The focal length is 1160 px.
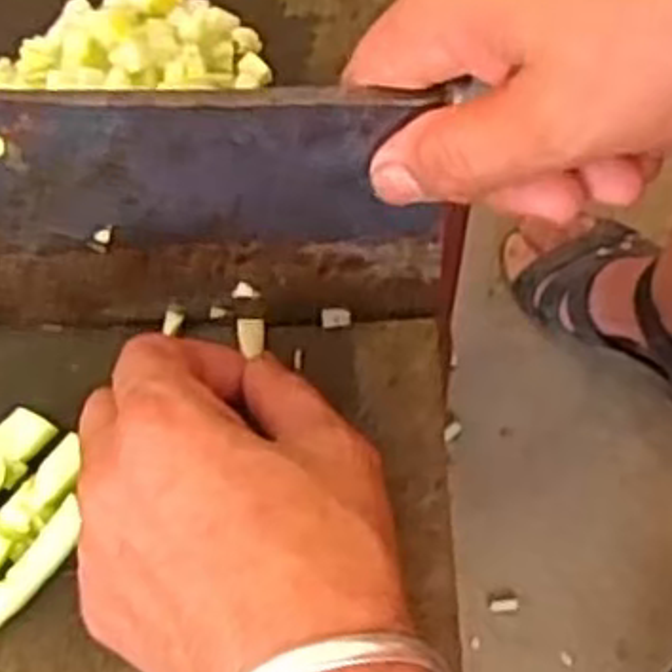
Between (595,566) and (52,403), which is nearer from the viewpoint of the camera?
(52,403)

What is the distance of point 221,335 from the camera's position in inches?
15.03

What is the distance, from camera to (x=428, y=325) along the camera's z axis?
38.3cm

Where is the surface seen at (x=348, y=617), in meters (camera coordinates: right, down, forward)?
(0.003, 0.066, 0.269)

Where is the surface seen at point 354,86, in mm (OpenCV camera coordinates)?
(5, -67, 323)

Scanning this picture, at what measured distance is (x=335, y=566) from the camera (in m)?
0.278

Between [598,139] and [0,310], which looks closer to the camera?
[598,139]

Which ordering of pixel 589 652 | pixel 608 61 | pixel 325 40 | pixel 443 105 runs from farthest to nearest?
pixel 589 652 → pixel 325 40 → pixel 443 105 → pixel 608 61

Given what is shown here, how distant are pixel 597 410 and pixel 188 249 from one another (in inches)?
19.13

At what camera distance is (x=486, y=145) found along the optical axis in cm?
29.8

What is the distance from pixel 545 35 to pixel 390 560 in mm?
129

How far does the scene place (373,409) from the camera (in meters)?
0.374

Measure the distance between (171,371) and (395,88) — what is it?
96 mm

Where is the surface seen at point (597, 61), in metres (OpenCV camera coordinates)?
(0.059, -0.061, 0.274)

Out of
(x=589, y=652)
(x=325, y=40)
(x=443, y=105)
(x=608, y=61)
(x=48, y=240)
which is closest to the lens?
(x=608, y=61)

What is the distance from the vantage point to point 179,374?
0.315 meters

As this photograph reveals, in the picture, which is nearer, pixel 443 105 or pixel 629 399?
pixel 443 105

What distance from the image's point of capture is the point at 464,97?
316mm

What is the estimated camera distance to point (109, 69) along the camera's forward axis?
0.395 metres

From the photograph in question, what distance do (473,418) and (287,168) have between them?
1.547ft

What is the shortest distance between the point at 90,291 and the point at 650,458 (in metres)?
0.507

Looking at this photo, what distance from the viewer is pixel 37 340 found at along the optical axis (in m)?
0.385

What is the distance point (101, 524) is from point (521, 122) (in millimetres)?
147
